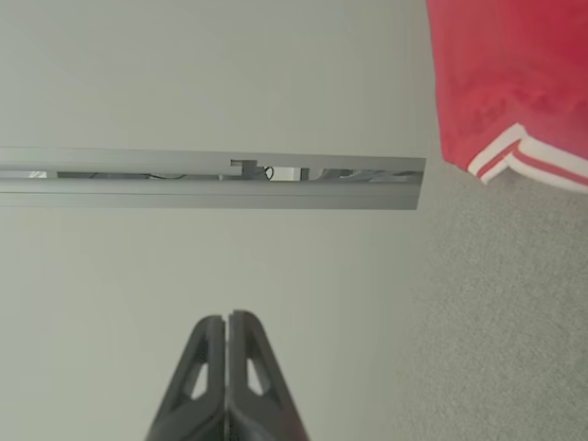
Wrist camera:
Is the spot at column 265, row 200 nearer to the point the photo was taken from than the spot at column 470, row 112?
no
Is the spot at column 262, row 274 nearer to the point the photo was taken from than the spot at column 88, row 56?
no
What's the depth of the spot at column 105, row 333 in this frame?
72.9 cm
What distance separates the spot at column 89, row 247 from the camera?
69.3 cm
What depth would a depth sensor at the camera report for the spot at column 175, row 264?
71.0 cm
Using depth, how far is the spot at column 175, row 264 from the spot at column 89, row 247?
12.1 cm
